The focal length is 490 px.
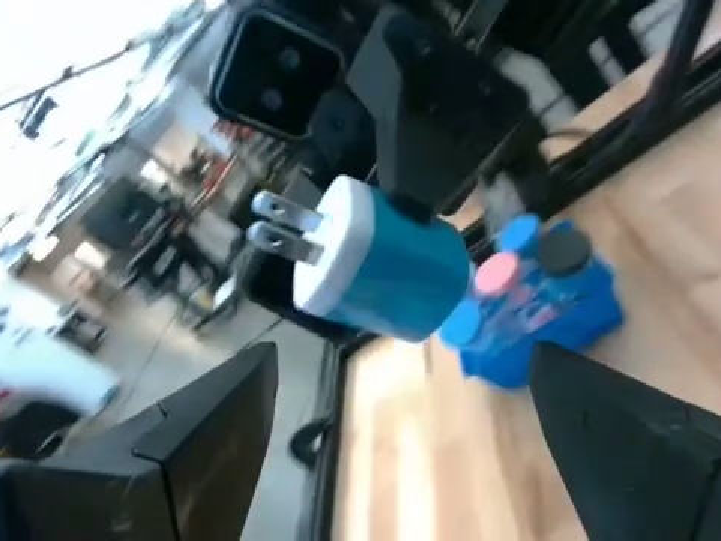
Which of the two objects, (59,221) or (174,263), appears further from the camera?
(59,221)

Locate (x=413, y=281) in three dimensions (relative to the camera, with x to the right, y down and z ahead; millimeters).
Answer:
(11, 2, 105)

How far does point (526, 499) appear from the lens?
382 mm

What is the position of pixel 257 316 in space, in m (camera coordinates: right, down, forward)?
(-0.817, 0.365, 3.871)

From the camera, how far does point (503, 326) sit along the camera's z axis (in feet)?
1.378

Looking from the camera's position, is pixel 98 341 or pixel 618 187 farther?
pixel 98 341

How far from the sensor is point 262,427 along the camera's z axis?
94 mm

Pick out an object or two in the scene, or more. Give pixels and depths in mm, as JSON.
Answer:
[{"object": "blue bin", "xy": [536, 319], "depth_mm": 412}, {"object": "adapter", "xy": [380, 274], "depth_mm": 103}]

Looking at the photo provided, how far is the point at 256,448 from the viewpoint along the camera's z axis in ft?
0.298

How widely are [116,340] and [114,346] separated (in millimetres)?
69

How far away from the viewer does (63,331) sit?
5.153 meters

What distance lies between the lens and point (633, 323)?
1.349ft

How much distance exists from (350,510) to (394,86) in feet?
1.595

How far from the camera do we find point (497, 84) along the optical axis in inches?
6.14

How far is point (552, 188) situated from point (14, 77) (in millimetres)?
4275

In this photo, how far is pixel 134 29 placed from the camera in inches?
183.02

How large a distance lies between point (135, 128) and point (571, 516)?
17.887ft

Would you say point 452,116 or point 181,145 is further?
point 181,145
